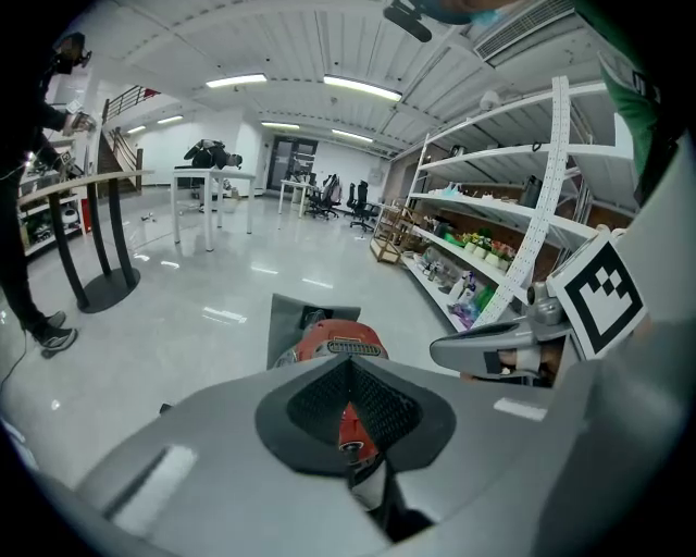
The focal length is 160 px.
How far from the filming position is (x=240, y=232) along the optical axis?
191.1 centimetres

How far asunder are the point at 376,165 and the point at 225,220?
5.102 m

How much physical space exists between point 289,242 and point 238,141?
13.903 ft

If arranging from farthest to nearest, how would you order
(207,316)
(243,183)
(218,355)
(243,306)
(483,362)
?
(243,183)
(243,306)
(207,316)
(218,355)
(483,362)

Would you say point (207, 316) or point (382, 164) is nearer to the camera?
point (207, 316)

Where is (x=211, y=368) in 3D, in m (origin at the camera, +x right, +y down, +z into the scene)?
(-0.565, 0.384, 0.515)

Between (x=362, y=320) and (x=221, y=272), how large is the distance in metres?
1.126

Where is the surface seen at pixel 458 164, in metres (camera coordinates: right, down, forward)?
(1.166, -1.170, 1.321)

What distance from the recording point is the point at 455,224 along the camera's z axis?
191.1cm

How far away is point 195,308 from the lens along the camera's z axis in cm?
73.5

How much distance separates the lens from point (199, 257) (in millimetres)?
1168

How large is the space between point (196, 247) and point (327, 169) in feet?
17.133

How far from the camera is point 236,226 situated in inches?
82.05

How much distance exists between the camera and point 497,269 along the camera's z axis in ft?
3.079

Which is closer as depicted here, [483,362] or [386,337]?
[483,362]

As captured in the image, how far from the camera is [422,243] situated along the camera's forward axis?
7.381 feet

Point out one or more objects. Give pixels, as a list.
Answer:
- vacuum (336, 339)

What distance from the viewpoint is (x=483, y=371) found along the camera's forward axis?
0.099 m
